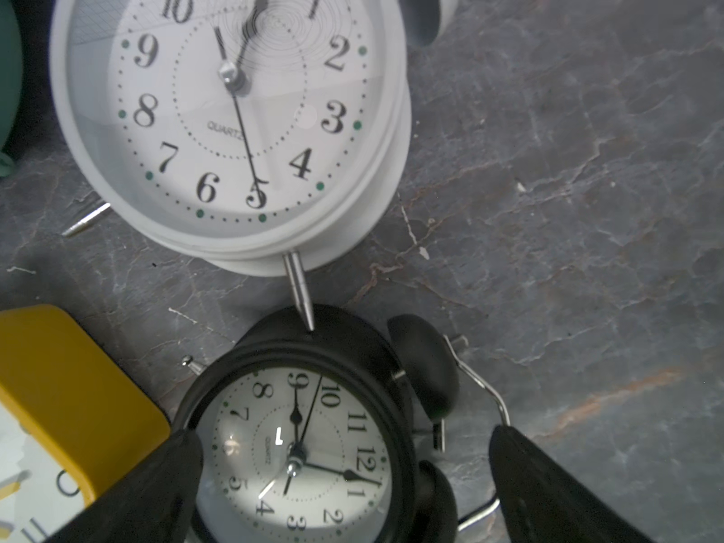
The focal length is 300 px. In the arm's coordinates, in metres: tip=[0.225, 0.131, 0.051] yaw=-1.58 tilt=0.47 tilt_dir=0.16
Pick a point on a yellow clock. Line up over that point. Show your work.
Yellow clock: at (39, 425)
Going straight down, the gripper lands at: (355, 389)
Gap right in the image ≈ -0.109 m
Gap up in the image ≈ -0.001 m
Image right, in the arm's axes = (cos(yaw), sin(yaw)) = (cos(-1.58), sin(-1.58)) = (-0.009, -1.000)
Image up, in the arm's axes = (-sin(yaw), cos(yaw)) = (1.000, -0.009)
Move = gap right · image right + gap up · image up = -0.109 · (-0.009, -1.000) + (-0.001) · (1.000, -0.009) = (0.000, 0.109) m
Target = tip + move = (0.225, 0.131) + (0.000, 0.109) = (0.225, 0.240) m
Length of the move = √(0.000² + 0.109²) = 0.109 m
Lined up before moving (within 0.02 m)? 0.109 ≥ 0.02, so no
